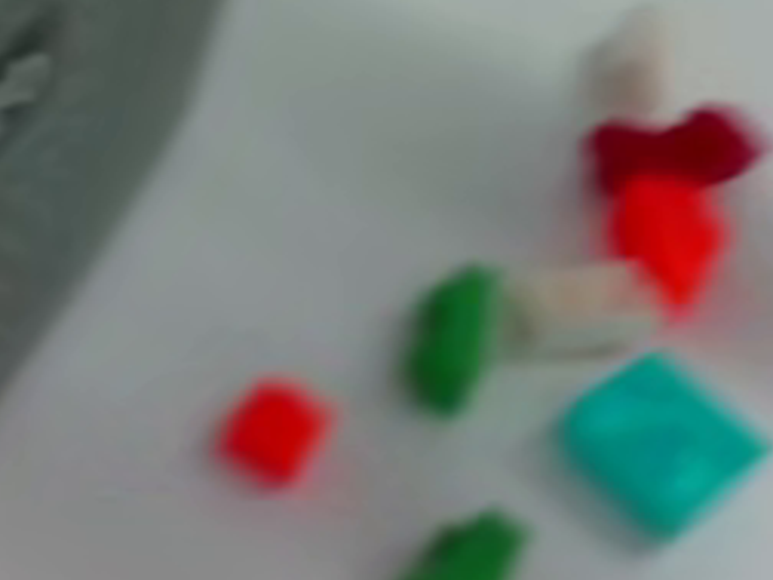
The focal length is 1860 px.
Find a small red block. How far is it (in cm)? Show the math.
Position in the image: (271, 434)
Edge pixels: (246, 474), (303, 389)
Apparent size = sqrt((303 - 246)**2 + (474 - 389)**2) = 102 px
Actual size ~ 2.1 cm
Depth = focal length * actual size / apparent size = 1860 * 2.1 / 102 = 38.3 cm
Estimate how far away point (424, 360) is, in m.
0.385
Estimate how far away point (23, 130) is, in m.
0.290
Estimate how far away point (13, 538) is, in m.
0.335
